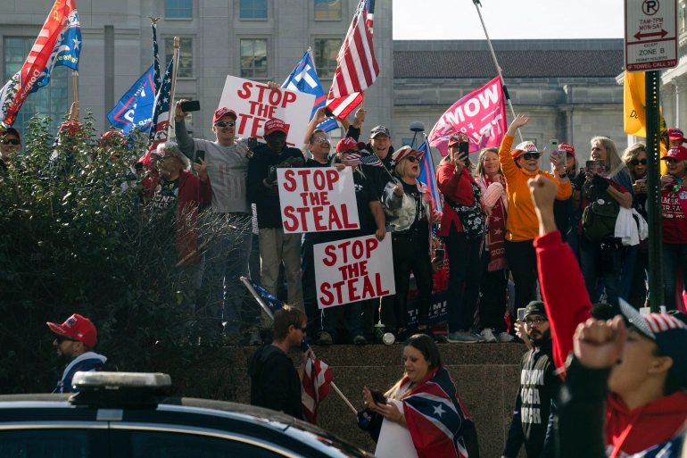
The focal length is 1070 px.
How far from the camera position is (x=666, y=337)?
3.12 metres

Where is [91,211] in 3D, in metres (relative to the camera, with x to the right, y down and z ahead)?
(-1.78, -0.13, 7.59)

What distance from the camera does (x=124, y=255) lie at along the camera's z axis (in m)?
7.62

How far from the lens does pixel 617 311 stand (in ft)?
10.1

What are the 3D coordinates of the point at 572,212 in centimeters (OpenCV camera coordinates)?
(229, -16, 1077)

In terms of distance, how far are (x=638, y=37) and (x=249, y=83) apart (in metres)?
5.90

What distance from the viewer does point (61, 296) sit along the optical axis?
25.3 ft

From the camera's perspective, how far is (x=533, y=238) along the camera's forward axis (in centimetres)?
984

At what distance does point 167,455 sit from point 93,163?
4529 millimetres

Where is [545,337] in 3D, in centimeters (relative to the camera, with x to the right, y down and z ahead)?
(132, 70, 701)

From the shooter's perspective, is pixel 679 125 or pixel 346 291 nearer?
pixel 346 291

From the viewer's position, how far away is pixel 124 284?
7703 millimetres

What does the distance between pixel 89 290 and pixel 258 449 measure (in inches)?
166

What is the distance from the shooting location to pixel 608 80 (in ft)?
250

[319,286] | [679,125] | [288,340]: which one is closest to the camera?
[288,340]

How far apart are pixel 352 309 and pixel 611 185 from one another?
270 cm

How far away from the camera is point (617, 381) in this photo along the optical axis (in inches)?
122

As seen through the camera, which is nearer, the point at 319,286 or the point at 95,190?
the point at 95,190

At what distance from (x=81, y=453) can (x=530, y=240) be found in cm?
679

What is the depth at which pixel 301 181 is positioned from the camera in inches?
378

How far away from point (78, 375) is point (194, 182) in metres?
5.68

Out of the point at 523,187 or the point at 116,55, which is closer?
the point at 523,187

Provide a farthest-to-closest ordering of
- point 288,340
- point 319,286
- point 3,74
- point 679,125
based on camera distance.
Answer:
1. point 679,125
2. point 3,74
3. point 319,286
4. point 288,340
